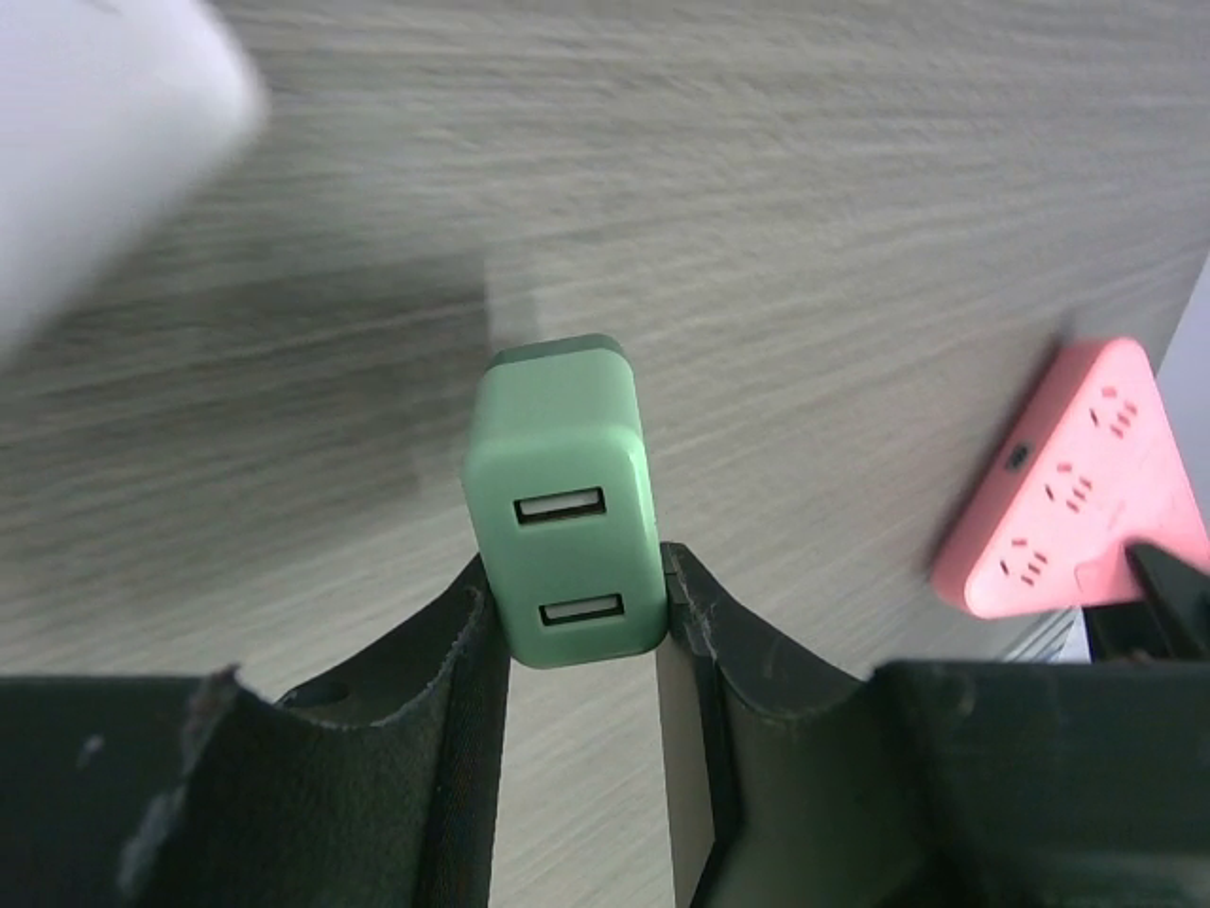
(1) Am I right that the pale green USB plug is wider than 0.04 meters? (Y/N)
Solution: N
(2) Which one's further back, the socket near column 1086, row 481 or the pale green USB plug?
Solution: the socket
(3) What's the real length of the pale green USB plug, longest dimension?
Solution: 0.054 meters
